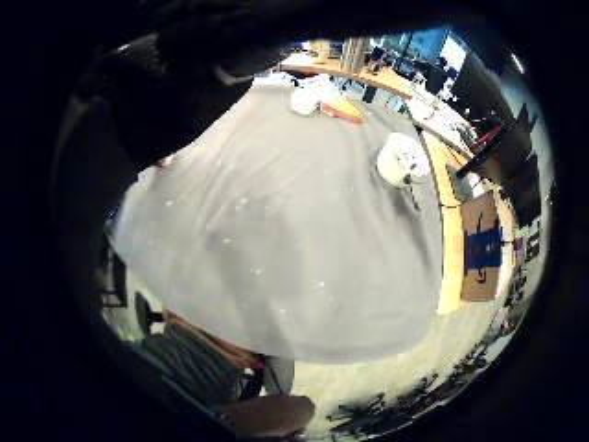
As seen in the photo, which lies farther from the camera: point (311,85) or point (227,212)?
point (311,85)
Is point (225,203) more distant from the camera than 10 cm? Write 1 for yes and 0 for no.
1
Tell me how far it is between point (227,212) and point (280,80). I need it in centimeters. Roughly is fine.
198 cm
